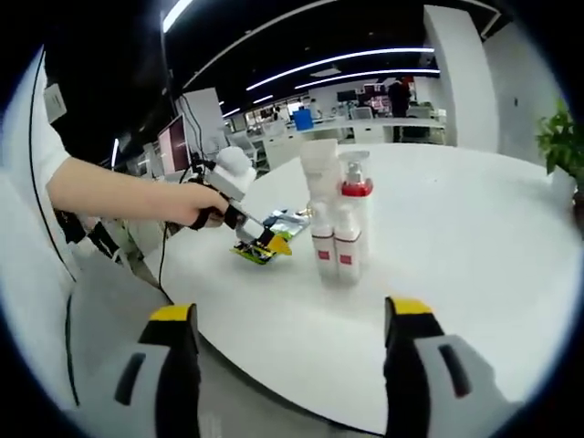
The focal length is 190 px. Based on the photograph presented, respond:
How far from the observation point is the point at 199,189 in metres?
0.252

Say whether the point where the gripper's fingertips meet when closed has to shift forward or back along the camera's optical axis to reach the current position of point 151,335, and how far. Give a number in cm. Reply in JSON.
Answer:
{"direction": "back", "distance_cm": 6.8}

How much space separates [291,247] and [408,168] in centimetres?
51.4

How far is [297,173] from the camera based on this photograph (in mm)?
768

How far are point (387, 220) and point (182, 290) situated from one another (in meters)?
0.432

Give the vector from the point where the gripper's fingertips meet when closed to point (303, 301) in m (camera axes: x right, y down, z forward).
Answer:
(0.006, 0.060, 0.118)

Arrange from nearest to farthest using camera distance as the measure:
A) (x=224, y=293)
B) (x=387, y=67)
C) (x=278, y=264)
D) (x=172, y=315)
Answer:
(x=172, y=315) < (x=224, y=293) < (x=278, y=264) < (x=387, y=67)

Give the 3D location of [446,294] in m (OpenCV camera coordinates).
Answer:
(0.207, 0.102, 0.176)

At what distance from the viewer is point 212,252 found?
409 mm

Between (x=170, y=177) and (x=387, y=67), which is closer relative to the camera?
(x=170, y=177)

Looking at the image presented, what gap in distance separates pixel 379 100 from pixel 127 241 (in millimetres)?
5297

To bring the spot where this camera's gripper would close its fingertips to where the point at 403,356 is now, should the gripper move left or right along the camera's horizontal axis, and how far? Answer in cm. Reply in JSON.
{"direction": "right", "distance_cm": 3.6}

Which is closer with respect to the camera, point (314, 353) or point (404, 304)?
point (404, 304)

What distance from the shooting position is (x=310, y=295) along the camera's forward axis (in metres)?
0.253

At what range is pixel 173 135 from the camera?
24.28 inches

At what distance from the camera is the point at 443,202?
0.345 m

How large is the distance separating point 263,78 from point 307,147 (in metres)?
5.288

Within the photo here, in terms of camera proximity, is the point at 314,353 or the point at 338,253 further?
the point at 338,253

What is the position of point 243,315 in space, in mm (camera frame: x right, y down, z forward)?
(-68, 140, 245)

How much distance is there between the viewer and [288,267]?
31.3cm

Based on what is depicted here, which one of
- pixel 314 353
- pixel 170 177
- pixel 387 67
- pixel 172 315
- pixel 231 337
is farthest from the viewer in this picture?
pixel 387 67

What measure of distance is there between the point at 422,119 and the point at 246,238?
3.153 metres

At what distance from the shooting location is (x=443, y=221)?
0.963 feet

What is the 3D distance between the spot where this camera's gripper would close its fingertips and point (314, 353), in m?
0.108

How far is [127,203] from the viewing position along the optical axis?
180 mm

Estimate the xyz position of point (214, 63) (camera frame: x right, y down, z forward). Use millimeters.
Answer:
(-1560, -3192, 2757)

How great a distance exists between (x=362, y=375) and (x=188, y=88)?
17.373 feet
